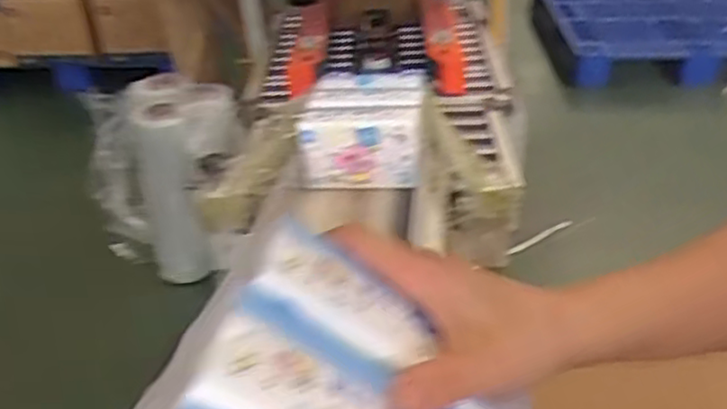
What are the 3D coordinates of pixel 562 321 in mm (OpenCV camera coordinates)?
(87, 51, 307)

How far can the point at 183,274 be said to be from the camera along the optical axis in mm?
2154

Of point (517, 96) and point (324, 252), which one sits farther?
point (517, 96)

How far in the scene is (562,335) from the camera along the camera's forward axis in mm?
304

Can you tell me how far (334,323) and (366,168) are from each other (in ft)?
1.992

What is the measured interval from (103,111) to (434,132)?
59.44 inches

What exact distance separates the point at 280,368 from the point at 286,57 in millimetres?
1998

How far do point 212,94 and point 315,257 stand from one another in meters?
1.830

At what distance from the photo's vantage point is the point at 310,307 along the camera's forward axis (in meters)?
0.267

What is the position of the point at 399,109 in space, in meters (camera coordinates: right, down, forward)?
(0.044, -0.115, 0.871)

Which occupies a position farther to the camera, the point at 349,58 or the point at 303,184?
the point at 349,58

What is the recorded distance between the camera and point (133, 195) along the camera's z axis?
218.1 cm

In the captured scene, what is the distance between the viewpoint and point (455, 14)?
93.74 inches

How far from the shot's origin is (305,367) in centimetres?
23.7

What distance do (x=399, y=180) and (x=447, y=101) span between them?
41.24 inches

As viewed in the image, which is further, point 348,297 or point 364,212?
point 364,212

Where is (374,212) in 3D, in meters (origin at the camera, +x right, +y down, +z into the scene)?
(0.013, 0.009, 0.872)

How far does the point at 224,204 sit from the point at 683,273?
56.8 cm

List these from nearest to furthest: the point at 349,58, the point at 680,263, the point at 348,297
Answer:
1. the point at 348,297
2. the point at 680,263
3. the point at 349,58

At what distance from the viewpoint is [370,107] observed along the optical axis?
2.938 feet

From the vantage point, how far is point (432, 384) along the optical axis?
0.847 ft

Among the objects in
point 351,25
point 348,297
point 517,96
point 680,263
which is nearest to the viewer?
point 348,297

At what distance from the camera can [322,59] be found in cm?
204.0
